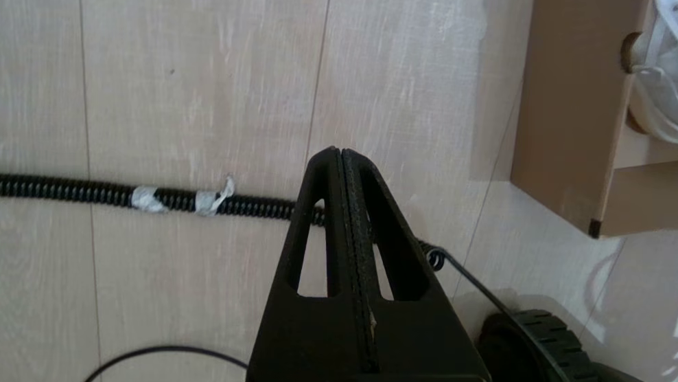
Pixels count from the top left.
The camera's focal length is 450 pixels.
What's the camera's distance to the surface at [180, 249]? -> Around 457 mm.
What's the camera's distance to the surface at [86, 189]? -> Around 400 mm.
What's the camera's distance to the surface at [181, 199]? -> Around 414 mm.
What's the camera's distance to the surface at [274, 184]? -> Around 448 mm.
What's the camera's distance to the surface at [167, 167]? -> Around 419 mm.
